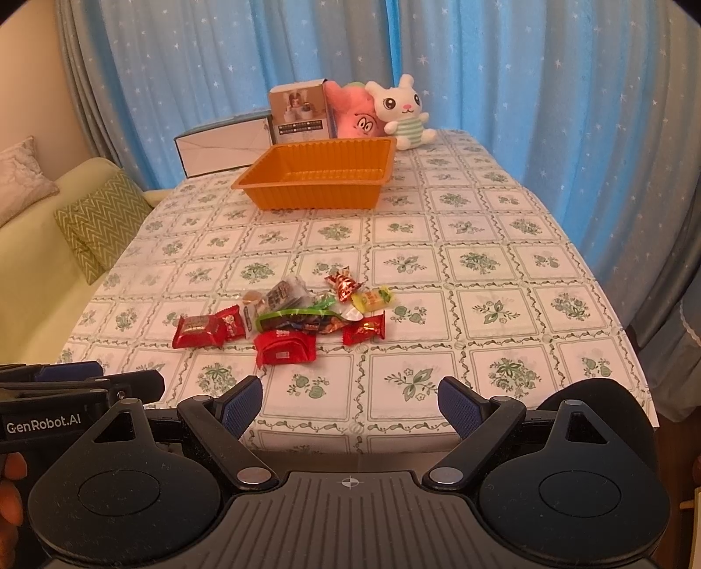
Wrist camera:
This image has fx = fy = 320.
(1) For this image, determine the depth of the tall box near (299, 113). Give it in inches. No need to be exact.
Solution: 27 inches
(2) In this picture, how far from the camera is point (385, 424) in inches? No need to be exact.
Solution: 11 inches
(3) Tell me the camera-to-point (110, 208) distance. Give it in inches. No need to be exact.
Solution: 42 inches
